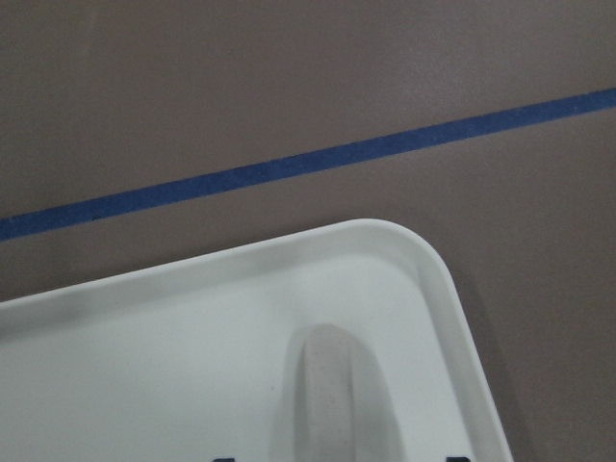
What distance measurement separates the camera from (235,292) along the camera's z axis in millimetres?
183

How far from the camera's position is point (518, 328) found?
0.18 m

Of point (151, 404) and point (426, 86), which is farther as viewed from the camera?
point (426, 86)

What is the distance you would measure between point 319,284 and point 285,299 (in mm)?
15

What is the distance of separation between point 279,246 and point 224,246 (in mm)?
26

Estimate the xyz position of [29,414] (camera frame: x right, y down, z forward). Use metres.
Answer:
(-0.106, 0.069, 0.169)

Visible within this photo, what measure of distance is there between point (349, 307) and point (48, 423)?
123 mm

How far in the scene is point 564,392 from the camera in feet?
0.58

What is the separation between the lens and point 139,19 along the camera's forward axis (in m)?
0.22

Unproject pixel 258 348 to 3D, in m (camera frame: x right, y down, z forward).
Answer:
(-0.020, 0.045, 0.176)

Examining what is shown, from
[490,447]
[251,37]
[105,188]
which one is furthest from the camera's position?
[251,37]

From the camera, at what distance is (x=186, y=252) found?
0.19 m

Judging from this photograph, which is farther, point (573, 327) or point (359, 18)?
point (359, 18)

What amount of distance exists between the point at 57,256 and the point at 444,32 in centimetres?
20.6

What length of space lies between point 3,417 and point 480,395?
18.1 centimetres

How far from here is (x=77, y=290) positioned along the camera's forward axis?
175mm

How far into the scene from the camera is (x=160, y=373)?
0.17 metres

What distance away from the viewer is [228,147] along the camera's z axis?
202 millimetres

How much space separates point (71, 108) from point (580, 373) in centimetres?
24.8

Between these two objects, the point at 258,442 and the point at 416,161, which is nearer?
the point at 258,442

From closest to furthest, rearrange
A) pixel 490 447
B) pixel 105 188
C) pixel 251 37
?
1. pixel 490 447
2. pixel 105 188
3. pixel 251 37

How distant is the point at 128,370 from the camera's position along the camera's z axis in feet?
0.57

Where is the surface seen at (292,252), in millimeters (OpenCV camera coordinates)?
(-7, 8, 183)
